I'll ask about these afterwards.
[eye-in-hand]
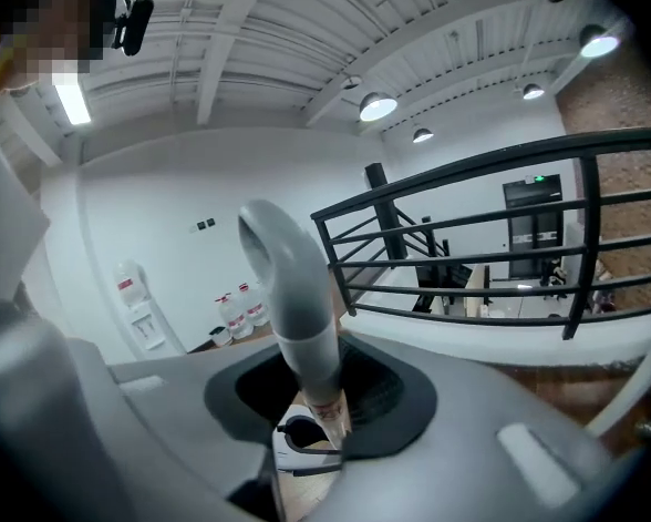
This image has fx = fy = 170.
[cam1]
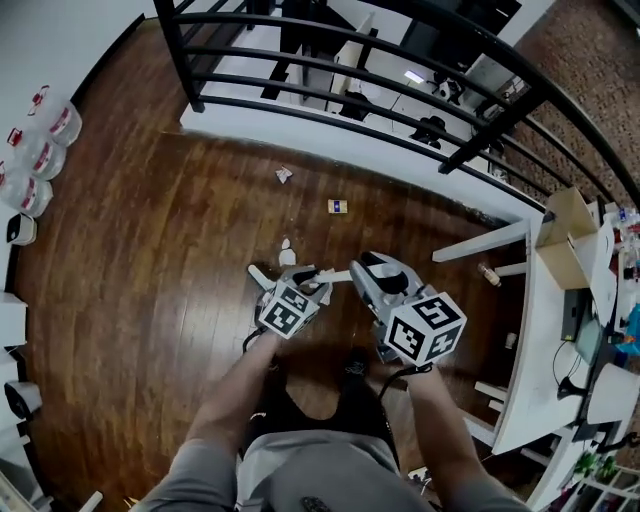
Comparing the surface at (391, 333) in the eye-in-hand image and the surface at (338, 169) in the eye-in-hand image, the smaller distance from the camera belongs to the surface at (391, 333) in the eye-in-hand image.
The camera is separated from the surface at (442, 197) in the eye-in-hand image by 13.4 feet.
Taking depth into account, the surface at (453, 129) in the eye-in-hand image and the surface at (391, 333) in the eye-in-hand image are 18.6 feet apart.
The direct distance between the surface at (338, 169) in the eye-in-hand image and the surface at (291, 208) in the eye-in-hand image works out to 4.9 feet.
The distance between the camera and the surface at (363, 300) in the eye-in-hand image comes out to 4.9 feet.
